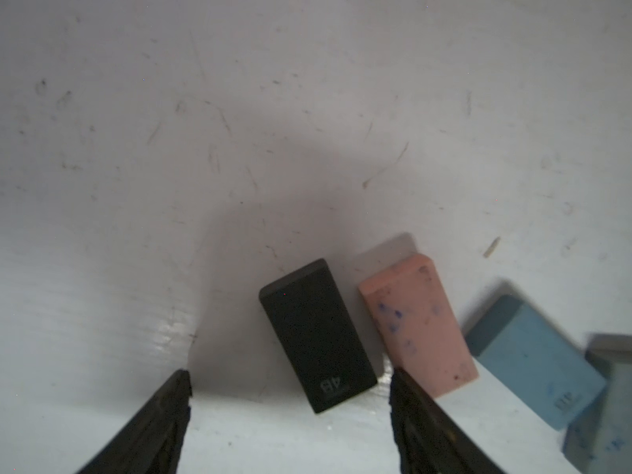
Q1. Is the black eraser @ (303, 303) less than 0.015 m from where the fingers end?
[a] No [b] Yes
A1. a

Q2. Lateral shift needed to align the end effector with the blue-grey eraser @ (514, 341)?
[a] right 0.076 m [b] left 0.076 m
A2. a

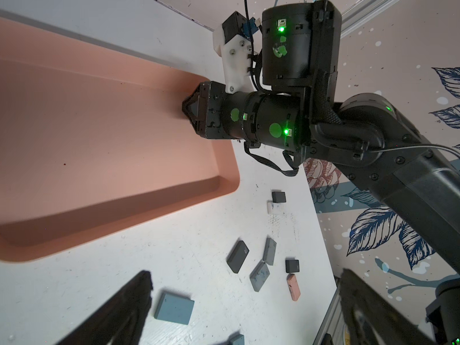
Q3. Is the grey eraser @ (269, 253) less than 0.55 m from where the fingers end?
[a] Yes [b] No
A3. a

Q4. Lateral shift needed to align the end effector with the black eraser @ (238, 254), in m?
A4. Left 0.009 m

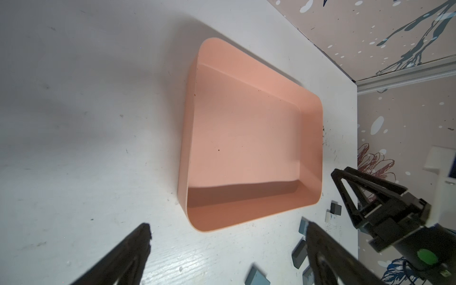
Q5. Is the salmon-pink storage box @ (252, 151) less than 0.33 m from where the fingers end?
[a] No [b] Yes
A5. b

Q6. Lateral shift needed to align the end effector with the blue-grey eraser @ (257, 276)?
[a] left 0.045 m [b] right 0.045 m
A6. b

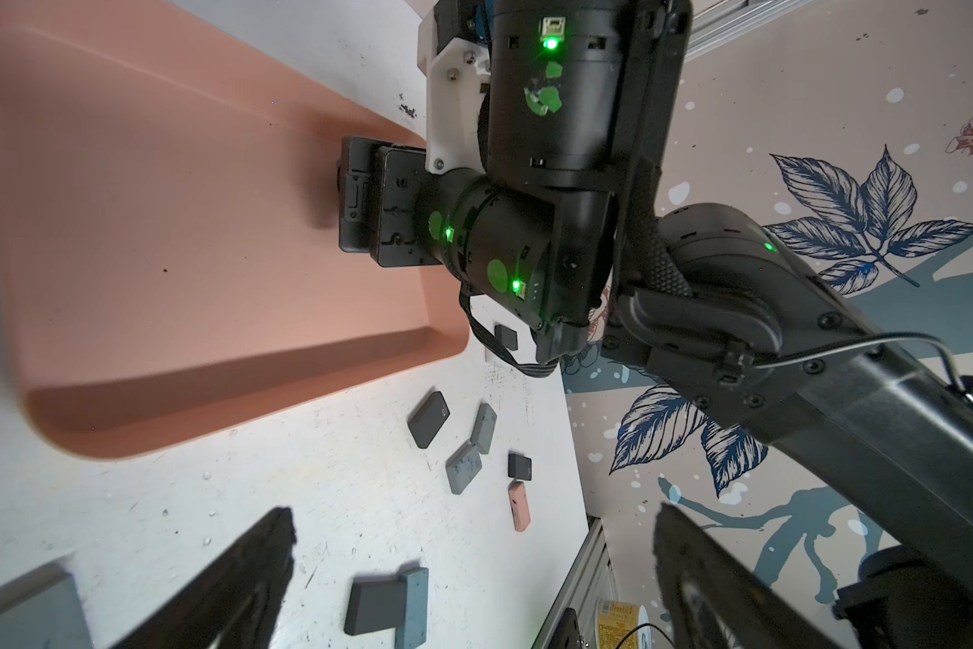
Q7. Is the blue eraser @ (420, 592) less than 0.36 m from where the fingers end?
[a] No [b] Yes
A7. b

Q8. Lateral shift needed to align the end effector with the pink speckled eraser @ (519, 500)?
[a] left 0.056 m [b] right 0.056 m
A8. b

